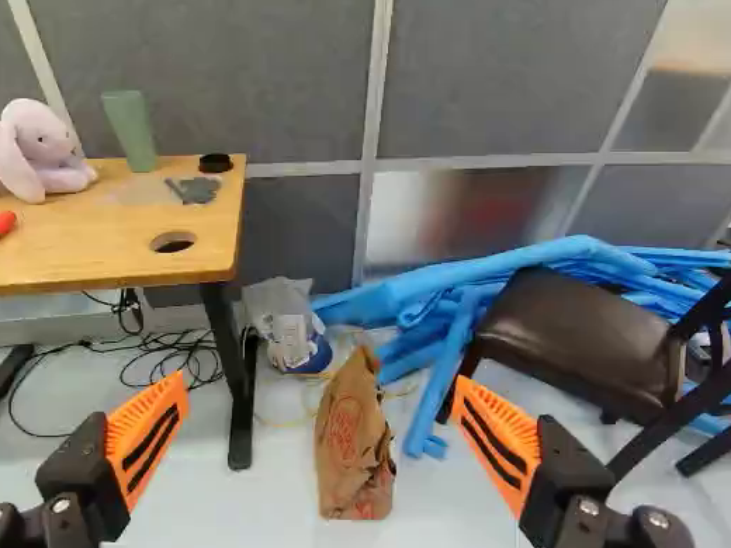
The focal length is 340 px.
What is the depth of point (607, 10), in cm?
87.4
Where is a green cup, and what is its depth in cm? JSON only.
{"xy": [131, 131], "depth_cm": 78.7}
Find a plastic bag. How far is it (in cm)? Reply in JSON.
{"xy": [290, 326], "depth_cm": 110.6}
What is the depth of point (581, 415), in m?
1.13
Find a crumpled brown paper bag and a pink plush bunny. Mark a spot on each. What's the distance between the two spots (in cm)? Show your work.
Crumpled brown paper bag: pixel (352, 443), depth ≈ 87.1 cm
Pink plush bunny: pixel (18, 153), depth ≈ 64.8 cm
Difference in the image plane ≈ 93.9 cm
Depth difference = 87.1 − 64.8 = 22.3 cm
Total distance = √(difference in the image plane² + depth difference²) = √(93.9² + 22.3²) = 96.5 cm
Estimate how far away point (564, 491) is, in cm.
10.9
